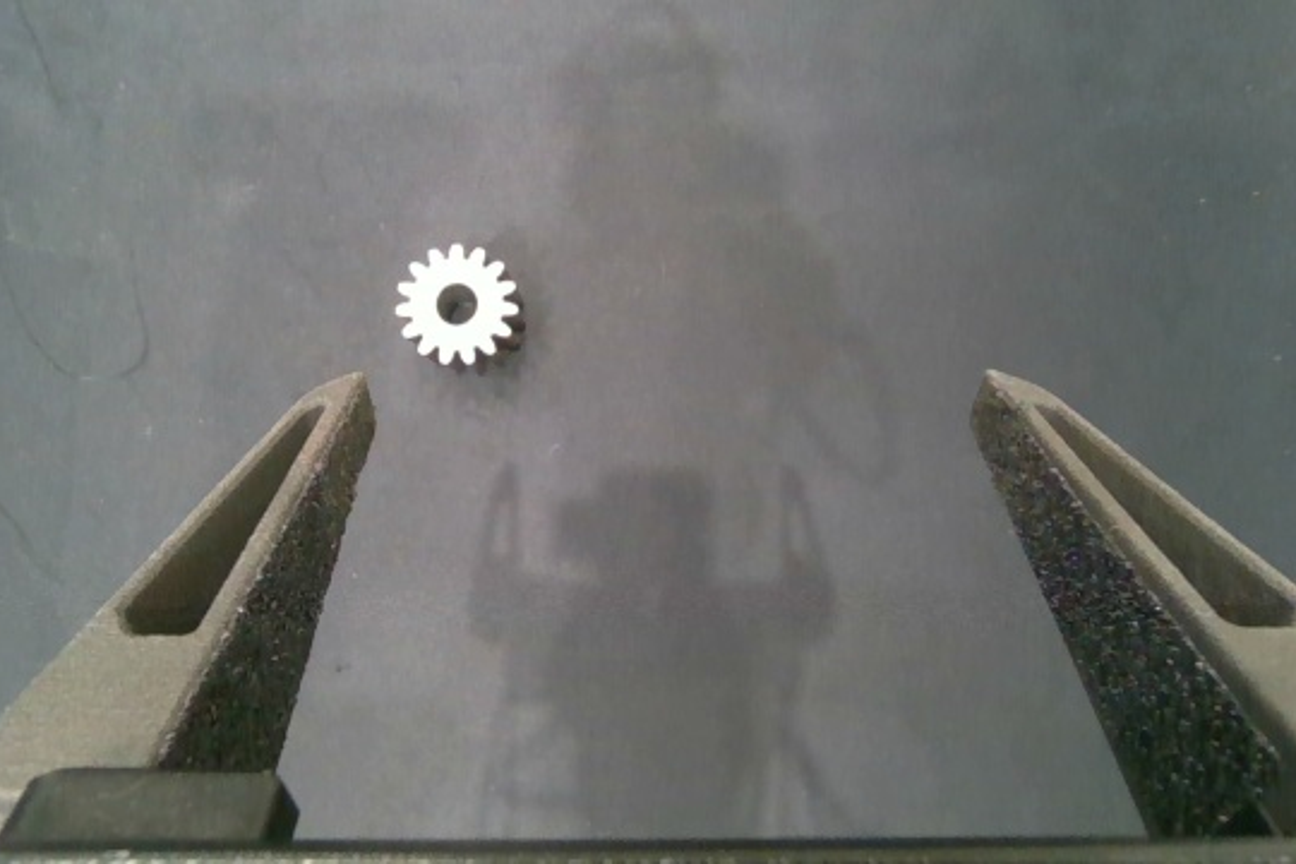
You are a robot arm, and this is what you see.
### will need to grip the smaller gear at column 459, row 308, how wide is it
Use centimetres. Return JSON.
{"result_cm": 4.1}

